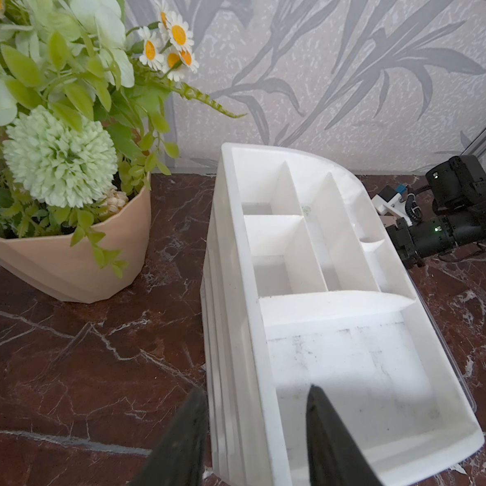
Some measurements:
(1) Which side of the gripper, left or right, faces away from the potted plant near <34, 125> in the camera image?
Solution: right
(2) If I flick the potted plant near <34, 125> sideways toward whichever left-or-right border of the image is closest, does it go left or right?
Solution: left
